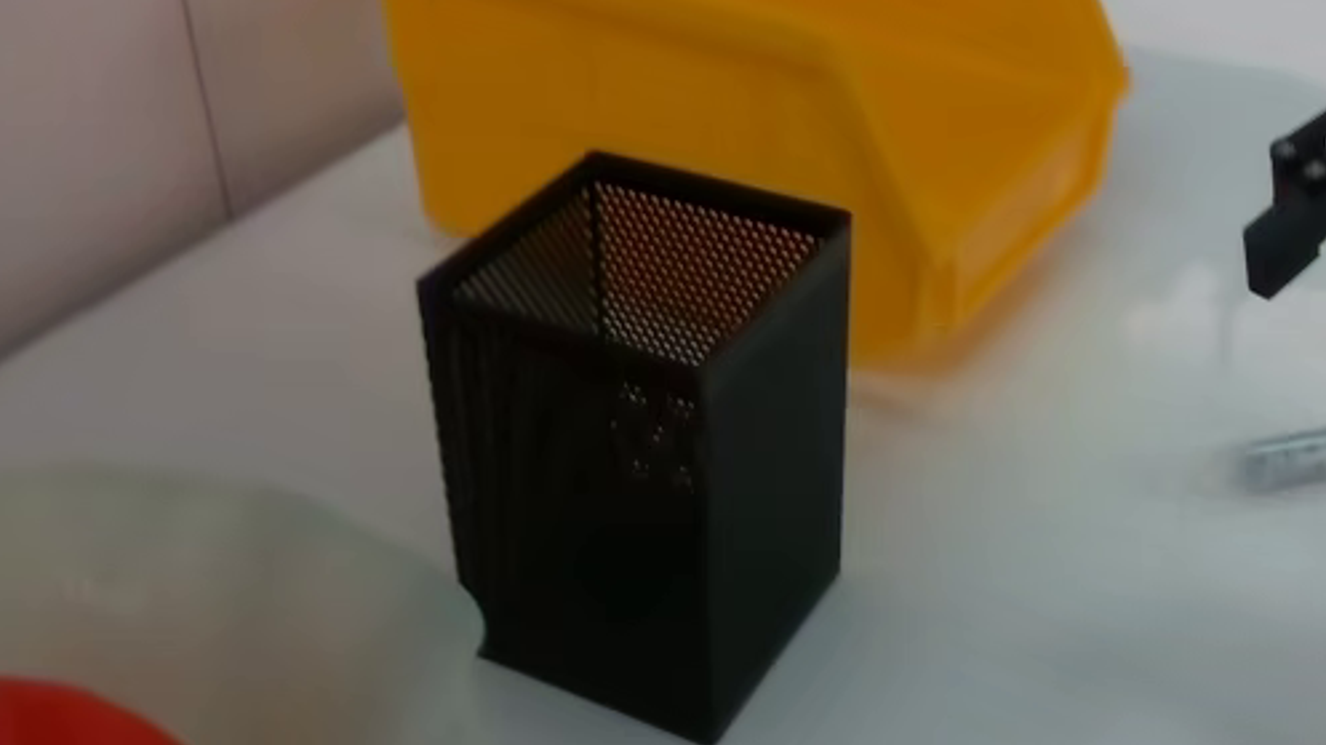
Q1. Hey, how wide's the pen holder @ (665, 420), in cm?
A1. 9.7 cm

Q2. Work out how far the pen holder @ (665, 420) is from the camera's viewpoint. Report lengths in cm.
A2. 32.9 cm

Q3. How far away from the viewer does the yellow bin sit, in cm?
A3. 43.2 cm

